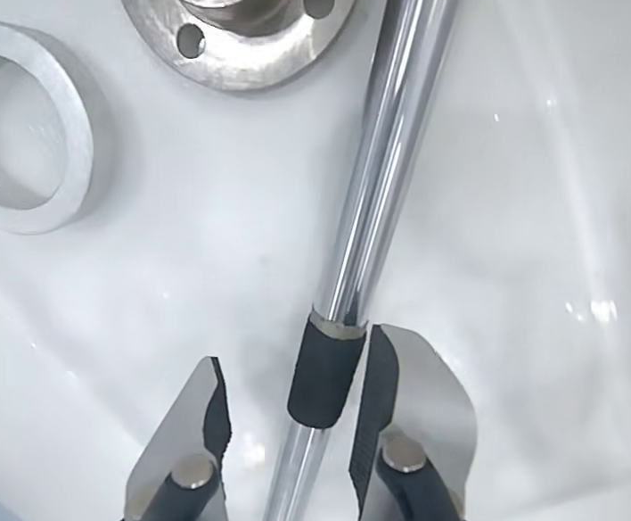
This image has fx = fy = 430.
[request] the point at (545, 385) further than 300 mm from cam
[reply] no
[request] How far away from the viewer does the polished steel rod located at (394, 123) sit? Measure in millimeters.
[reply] around 112 mm
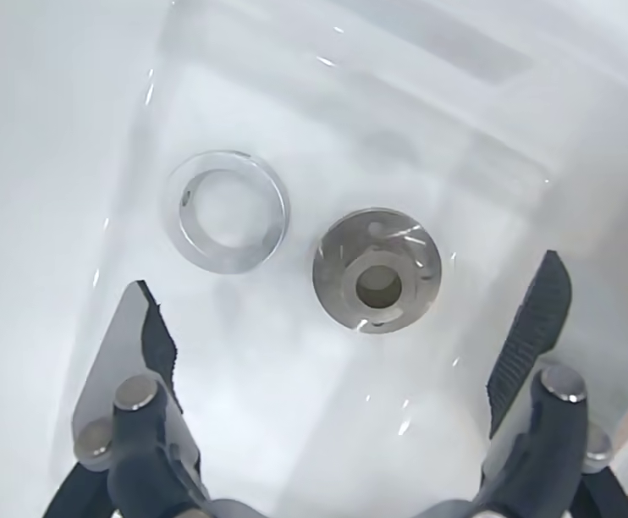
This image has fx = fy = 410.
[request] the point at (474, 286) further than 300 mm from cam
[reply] no
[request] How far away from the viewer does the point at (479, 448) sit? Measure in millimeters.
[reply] around 216 mm
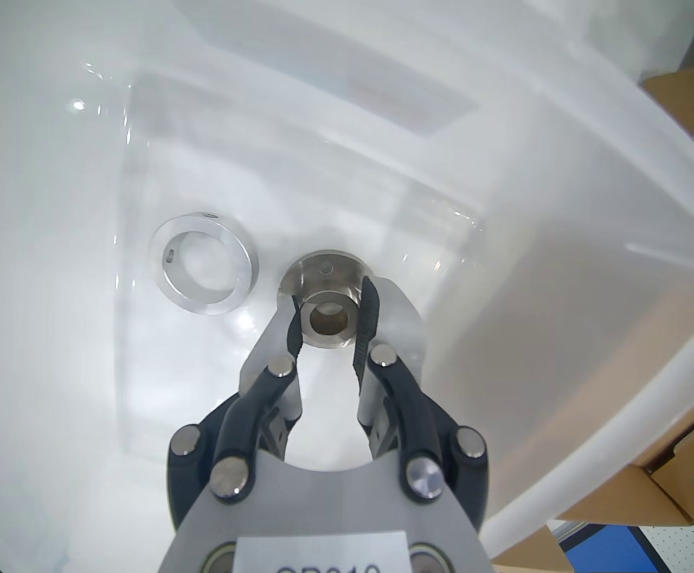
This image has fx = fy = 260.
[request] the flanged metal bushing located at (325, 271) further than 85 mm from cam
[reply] yes
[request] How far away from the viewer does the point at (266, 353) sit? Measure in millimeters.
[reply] around 91 mm
